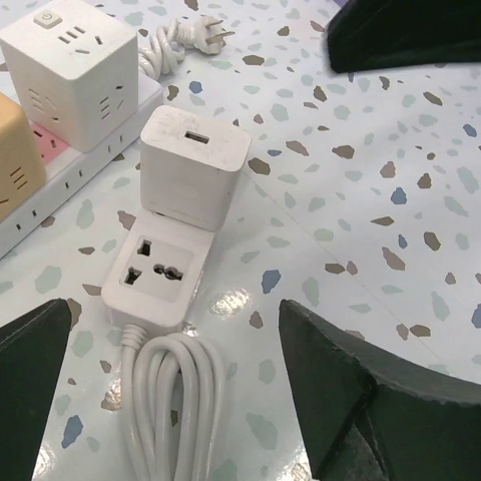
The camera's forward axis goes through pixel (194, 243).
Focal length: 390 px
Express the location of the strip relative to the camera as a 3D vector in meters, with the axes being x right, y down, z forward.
(-0.020, 0.015, 0.228)
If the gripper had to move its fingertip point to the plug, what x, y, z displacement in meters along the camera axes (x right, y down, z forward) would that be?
(0.008, -0.063, 0.045)
